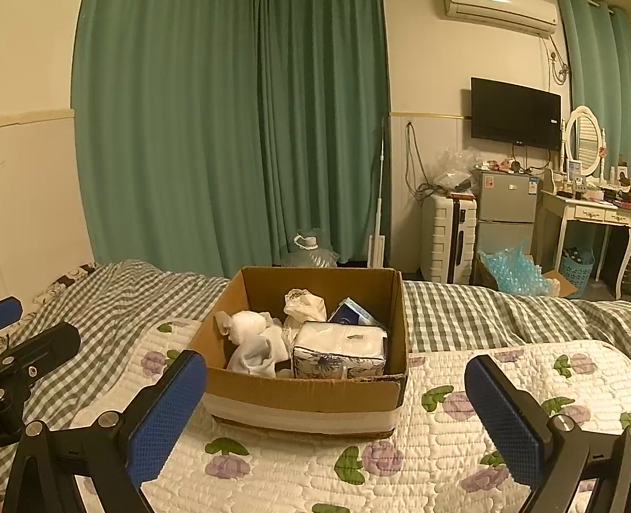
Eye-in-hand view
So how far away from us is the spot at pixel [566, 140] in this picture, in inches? About 62.4 inches.
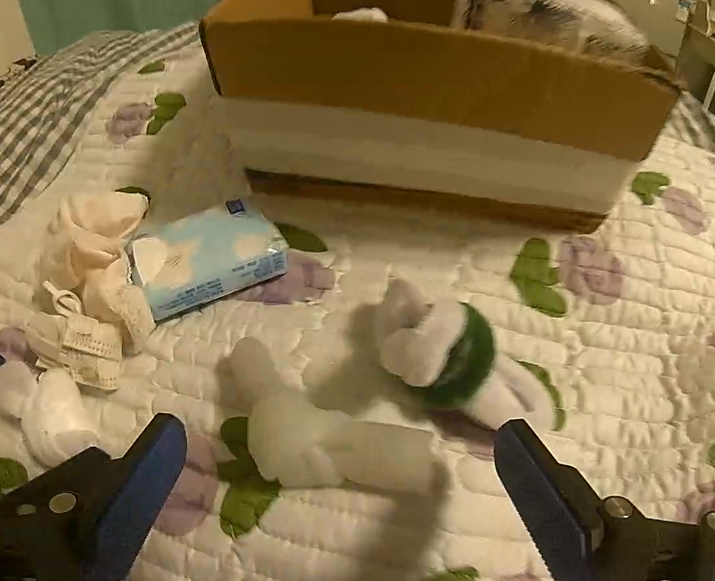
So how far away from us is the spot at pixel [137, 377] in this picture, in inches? About 6.5 inches.
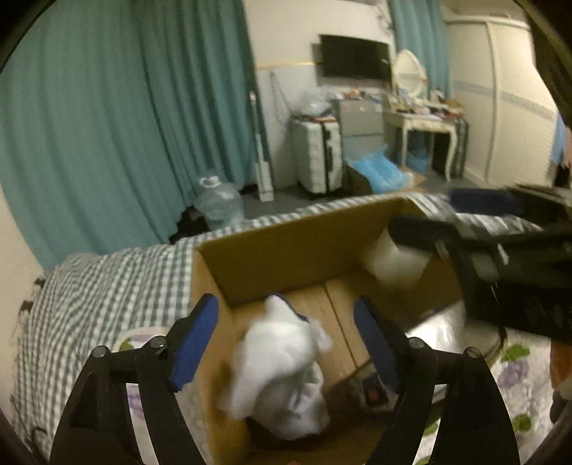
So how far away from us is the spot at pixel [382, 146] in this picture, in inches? About 63.6 inches.
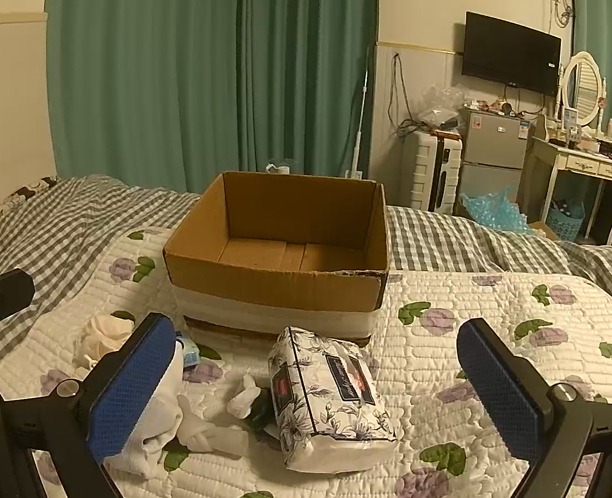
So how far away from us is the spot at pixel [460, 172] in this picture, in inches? About 68.5 inches.
